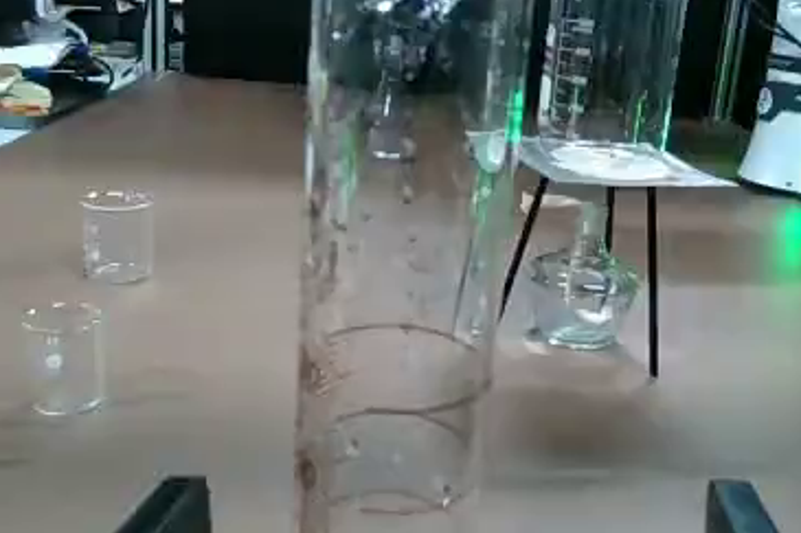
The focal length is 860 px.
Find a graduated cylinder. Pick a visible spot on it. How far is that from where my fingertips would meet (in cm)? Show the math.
Where the fingertips would meet: pixel (463, 492), depth: about 15.6 cm
Graduated cylinder: pixel (409, 338), depth: about 12.6 cm
Ahead = object depth - fingertip depth = 12.6 - 15.6 = -3.0 cm
Right of the fingertips: about -0.6 cm
Down from the fingertips: about -3.2 cm
Distance = sqrt(ahead^2 + right^2 + down^2) = sqrt((-3.0)^2 + (-0.6)^2 + (-3.2)^2) = 4.4 cm
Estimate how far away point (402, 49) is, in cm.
11.4
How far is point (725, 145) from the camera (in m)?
1.48
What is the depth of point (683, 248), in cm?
85.2
